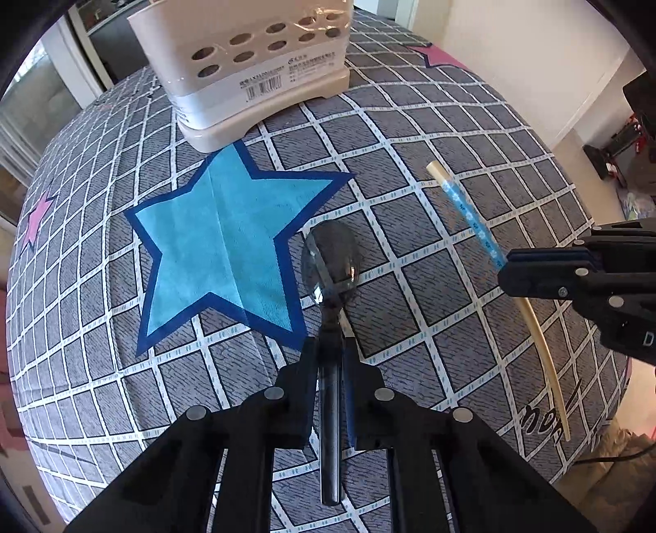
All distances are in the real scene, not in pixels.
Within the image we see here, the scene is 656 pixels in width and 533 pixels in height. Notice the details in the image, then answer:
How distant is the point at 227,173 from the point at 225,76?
72 mm

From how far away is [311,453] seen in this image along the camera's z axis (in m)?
0.112

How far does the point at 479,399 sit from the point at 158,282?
0.212m

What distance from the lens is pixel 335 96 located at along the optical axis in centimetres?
18.2

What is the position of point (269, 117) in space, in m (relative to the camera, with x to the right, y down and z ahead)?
(-0.050, -0.135, 0.174)

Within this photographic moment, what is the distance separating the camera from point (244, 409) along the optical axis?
2.72 inches

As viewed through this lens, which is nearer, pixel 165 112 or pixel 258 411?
pixel 258 411

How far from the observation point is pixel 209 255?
140 millimetres

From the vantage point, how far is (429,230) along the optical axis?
14.8 centimetres

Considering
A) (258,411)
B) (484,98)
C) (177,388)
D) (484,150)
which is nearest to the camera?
(258,411)

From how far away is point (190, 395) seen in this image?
0.386ft

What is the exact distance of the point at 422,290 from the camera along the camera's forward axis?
138 millimetres

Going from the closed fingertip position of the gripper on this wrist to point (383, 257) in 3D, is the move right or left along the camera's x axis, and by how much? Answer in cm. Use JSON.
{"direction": "right", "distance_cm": 3.0}

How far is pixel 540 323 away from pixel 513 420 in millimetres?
71

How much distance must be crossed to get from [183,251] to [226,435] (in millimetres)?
119

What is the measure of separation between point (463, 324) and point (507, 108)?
0.893 feet

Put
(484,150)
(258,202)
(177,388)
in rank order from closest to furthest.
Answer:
(177,388), (258,202), (484,150)

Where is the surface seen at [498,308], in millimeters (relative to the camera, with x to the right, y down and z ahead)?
(107, 18, 135)

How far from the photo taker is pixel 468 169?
0.537 ft

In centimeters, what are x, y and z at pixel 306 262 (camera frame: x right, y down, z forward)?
(-1.4, -1.0, 14.0)

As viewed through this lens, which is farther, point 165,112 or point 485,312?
point 165,112

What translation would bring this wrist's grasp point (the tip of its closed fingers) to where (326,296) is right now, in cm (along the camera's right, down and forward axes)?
(-0.2, -2.6, 0.5)

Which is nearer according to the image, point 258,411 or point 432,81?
point 258,411

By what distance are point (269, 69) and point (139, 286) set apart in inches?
6.85

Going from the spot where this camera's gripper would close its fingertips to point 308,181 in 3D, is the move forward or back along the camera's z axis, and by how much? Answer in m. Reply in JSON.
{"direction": "forward", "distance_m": 0.024}

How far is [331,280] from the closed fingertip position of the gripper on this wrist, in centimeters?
3.5

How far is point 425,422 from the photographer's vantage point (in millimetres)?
69
